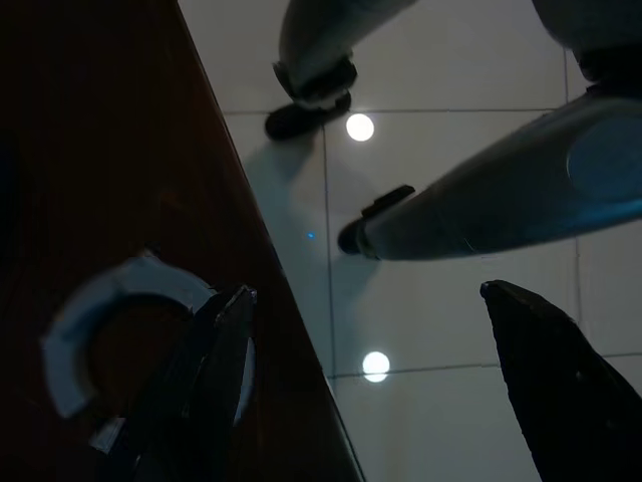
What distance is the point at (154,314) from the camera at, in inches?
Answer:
5.8 in
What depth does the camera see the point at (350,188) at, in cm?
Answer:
78.2 cm
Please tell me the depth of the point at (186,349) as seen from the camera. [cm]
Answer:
7.8 cm
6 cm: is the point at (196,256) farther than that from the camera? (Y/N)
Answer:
Y
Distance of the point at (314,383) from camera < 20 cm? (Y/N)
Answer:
Y
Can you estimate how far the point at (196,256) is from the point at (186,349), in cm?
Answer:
7.8 cm
